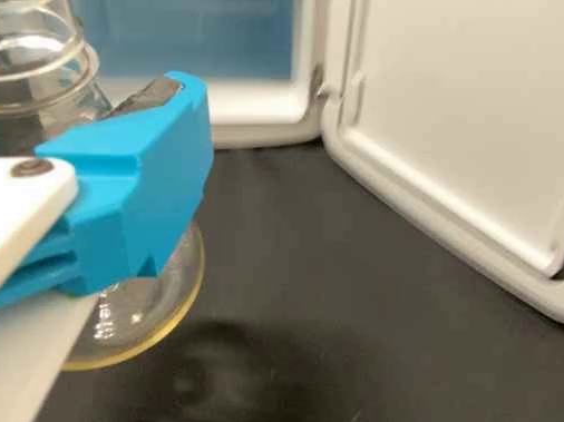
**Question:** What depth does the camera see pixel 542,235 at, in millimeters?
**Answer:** Approximately 280 mm.

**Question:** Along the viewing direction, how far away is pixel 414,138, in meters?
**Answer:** Approximately 0.348 m.

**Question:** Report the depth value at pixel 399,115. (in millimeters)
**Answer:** Approximately 353 mm.

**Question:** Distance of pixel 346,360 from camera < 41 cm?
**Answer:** Yes.

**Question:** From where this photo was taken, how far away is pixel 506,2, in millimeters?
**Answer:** Approximately 257 mm.

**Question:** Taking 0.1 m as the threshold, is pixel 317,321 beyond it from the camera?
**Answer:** Yes.

